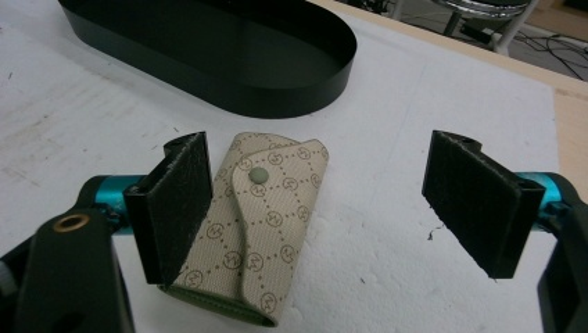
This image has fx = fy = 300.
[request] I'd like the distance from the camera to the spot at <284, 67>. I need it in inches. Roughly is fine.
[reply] 11
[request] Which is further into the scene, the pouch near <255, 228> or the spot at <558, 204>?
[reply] pouch near <255, 228>
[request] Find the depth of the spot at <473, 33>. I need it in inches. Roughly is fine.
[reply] 66
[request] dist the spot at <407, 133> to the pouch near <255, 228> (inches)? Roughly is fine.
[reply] 6
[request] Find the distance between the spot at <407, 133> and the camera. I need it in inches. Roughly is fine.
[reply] 10
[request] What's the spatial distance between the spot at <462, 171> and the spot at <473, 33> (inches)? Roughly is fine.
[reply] 79
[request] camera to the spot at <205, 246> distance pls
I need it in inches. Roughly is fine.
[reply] 6
